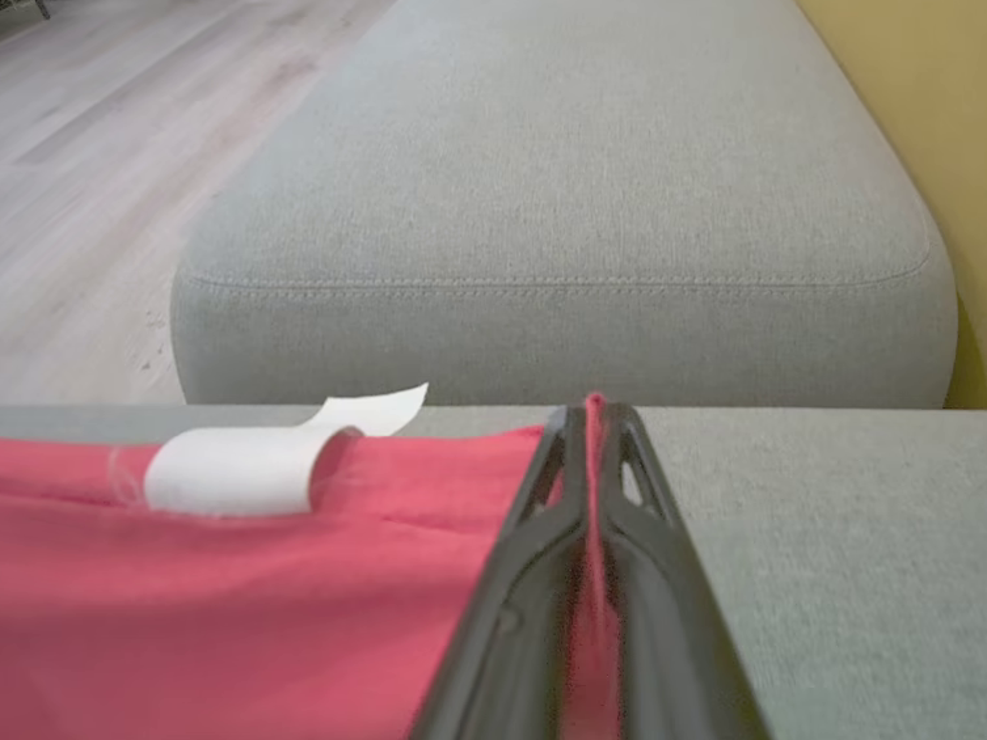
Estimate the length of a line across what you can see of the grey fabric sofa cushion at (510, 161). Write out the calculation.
Real size ≈ 49.6 cm
Edges: (251, 160), (898, 164)
Apparent size = sqrt((898 - 251)^2 + (164 - 160)^2) = 647 px
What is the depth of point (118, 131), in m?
1.45
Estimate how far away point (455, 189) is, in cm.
44.4
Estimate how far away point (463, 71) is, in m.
0.58
